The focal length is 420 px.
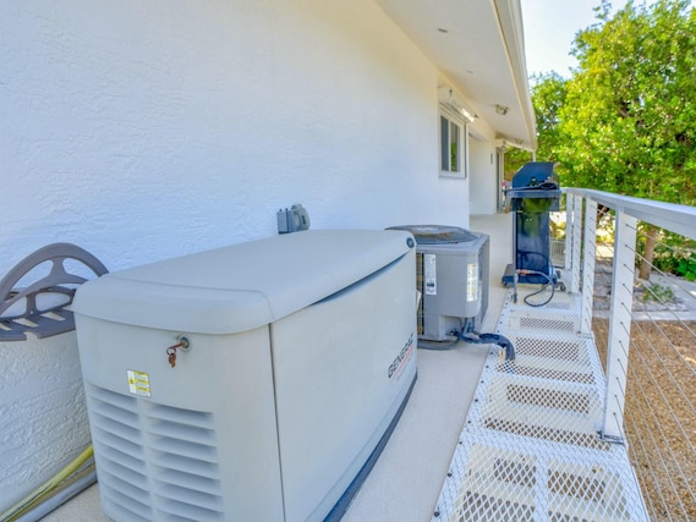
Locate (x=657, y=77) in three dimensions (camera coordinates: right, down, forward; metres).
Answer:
(4.61, -2.73, 6.38)

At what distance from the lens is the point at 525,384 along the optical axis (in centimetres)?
217

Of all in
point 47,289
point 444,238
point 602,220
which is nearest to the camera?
point 47,289

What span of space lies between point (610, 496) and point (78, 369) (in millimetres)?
1794

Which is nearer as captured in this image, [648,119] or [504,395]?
[504,395]

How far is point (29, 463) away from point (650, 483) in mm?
3418

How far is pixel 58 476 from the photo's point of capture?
128cm

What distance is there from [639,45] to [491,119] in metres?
4.19

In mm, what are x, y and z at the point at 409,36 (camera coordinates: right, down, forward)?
(667, -2457, 4636)

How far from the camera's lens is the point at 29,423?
4.10 feet

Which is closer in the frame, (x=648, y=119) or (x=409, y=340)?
(x=409, y=340)

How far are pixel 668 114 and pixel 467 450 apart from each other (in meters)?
6.96

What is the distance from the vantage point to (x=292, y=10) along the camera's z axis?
2487 mm

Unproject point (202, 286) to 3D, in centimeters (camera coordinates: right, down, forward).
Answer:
(-34, 6, 99)

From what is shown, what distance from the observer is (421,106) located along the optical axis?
212 inches

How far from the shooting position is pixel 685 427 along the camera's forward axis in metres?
3.50

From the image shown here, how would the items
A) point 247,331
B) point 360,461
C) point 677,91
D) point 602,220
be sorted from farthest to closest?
1. point 602,220
2. point 677,91
3. point 360,461
4. point 247,331

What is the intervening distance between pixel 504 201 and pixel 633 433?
45.9 feet

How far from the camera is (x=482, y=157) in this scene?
13090 millimetres

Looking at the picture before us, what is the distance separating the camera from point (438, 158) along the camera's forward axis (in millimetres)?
6334

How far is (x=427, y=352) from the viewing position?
2586 millimetres

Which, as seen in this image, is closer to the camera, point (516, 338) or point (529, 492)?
point (529, 492)

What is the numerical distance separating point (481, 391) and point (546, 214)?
2.57 metres
